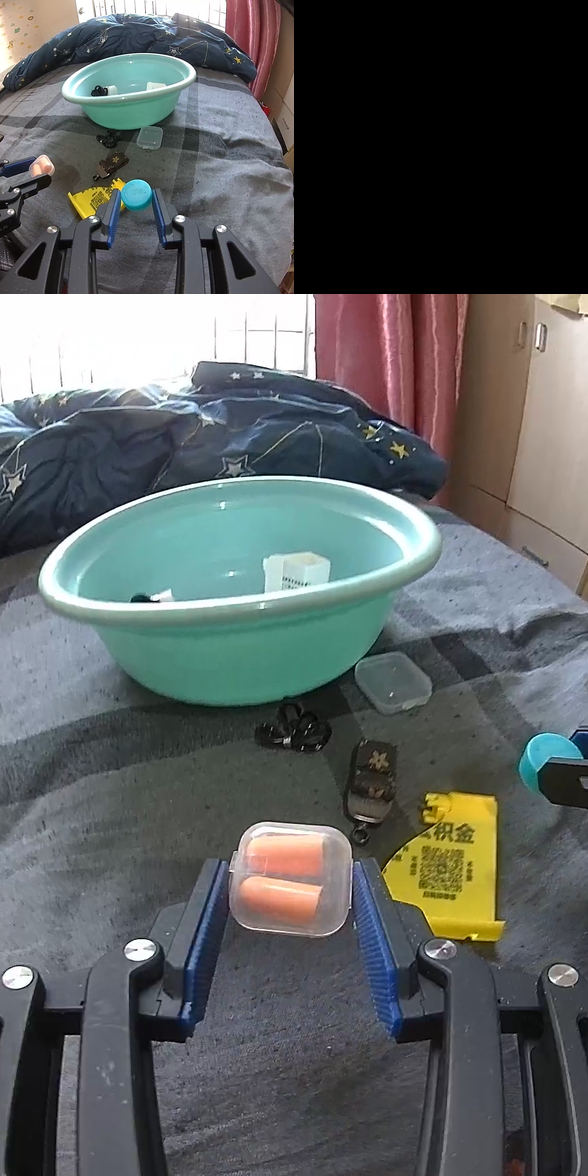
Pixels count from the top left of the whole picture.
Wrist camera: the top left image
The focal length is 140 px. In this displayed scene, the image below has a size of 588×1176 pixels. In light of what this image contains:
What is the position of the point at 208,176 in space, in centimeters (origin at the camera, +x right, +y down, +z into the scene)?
(9.2, 4.3, 18.9)

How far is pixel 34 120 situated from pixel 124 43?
519mm

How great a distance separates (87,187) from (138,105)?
142 mm

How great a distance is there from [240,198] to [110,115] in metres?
0.230

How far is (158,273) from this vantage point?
0.352 feet

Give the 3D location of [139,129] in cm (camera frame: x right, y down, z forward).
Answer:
(-1.4, -3.3, 26.0)

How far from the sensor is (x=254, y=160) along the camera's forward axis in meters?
0.189

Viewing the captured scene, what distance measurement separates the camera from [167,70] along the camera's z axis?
0.311m

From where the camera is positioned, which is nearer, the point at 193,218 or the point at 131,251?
the point at 131,251

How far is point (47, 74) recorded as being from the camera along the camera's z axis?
2.076 ft

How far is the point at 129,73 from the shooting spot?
1.155 ft

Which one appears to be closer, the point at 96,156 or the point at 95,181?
the point at 95,181

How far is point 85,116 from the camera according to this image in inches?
11.57

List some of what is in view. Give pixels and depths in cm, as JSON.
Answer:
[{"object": "teal bottle cap", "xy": [136, 198], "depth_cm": 11.8}]

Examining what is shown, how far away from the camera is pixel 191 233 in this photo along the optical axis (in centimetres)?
6.3

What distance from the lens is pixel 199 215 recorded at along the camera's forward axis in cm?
15.1

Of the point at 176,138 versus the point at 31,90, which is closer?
the point at 176,138

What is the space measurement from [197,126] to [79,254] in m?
0.264
